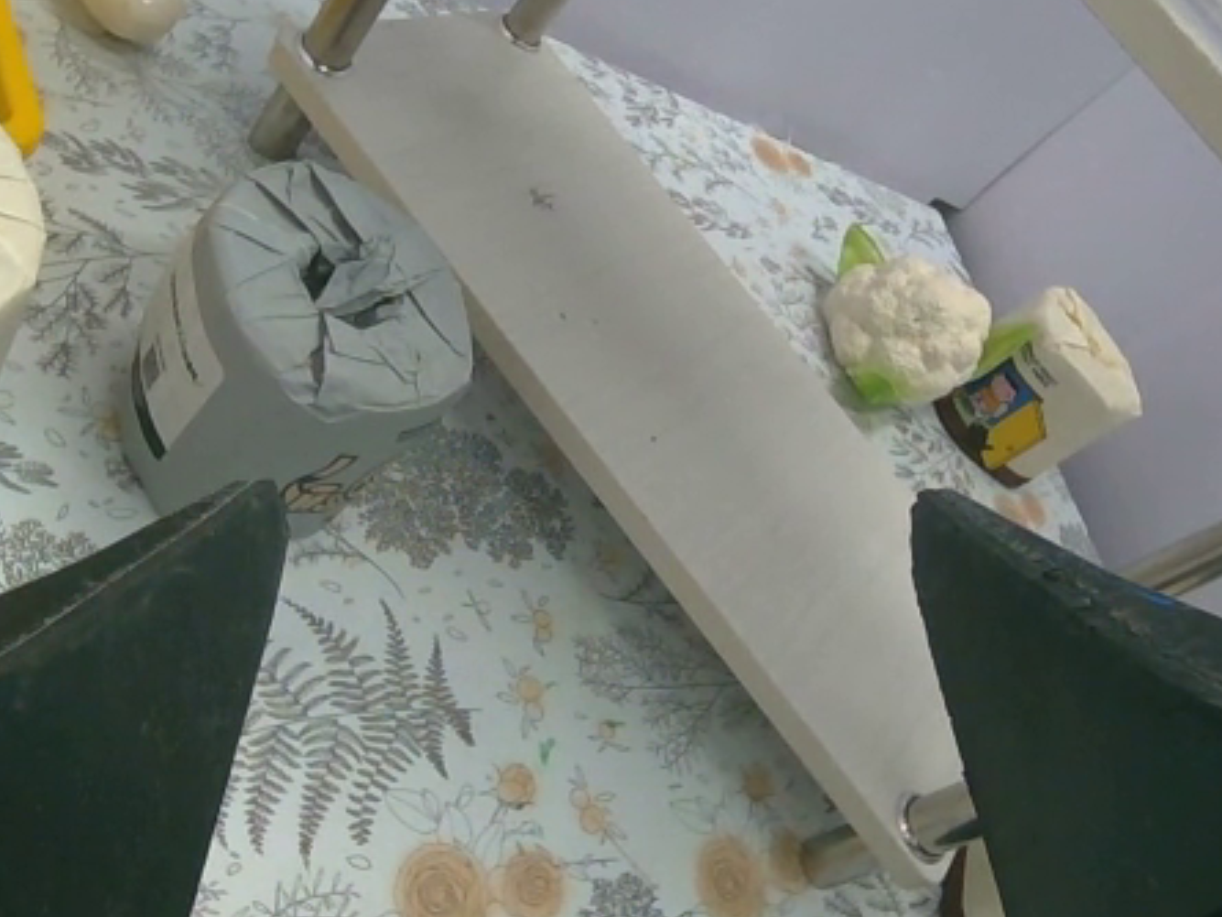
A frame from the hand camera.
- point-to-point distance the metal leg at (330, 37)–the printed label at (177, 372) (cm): 20.7
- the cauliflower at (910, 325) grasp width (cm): 11.6
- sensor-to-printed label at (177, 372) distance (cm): 38.5
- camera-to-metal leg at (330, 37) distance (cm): 51.2
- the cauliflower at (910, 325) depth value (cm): 75.5
